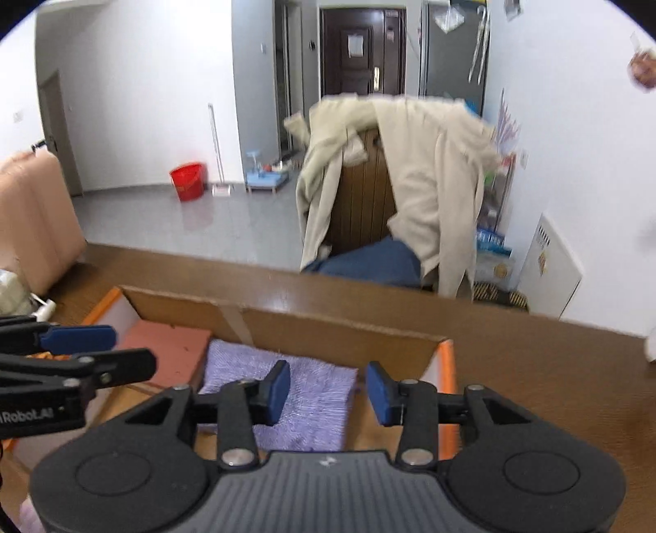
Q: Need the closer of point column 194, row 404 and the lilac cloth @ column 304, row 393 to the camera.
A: point column 194, row 404
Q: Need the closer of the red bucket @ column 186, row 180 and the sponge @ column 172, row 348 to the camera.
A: the sponge
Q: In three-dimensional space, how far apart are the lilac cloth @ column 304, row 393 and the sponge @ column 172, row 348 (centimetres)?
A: about 13.3 cm
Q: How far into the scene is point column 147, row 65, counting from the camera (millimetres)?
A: about 1829 mm
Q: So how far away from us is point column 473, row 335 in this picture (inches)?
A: about 12.3 in
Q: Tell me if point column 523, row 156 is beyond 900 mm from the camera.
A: yep
